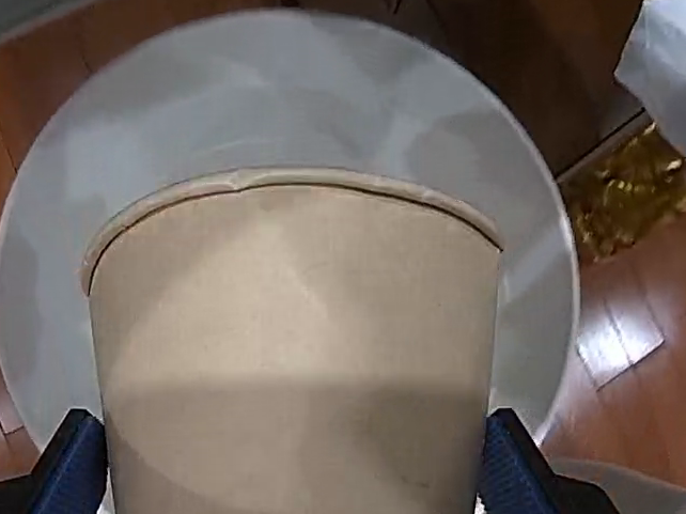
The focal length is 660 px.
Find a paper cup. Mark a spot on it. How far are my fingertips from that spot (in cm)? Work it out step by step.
Where the fingertips would meet: at (286, 437), depth: about 13.1 cm
Paper cup: at (291, 331), depth: about 9.2 cm
Ahead = object depth - fingertip depth = 9.2 - 13.1 = -3.9 cm
Right of the fingertips: about 0.1 cm
Down from the fingertips: about -2.6 cm
Distance = sqrt(ahead^2 + right^2 + down^2) = sqrt((-3.9)^2 + 0.1^2 + (-2.6)^2) = 4.7 cm
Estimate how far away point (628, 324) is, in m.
0.816
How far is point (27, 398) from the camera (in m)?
0.263
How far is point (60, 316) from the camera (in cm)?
31.2
